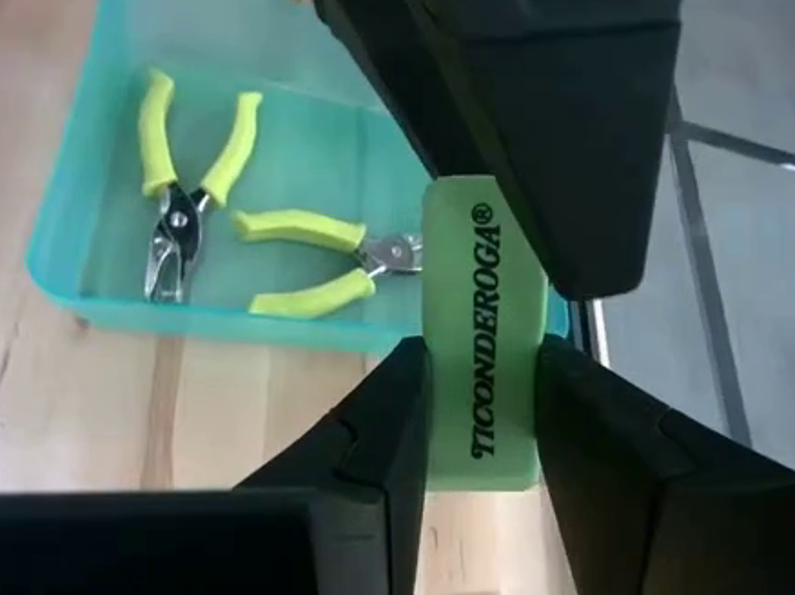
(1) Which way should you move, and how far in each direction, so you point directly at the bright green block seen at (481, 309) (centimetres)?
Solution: 0.2 centimeters to the left / 1.4 centimeters up.
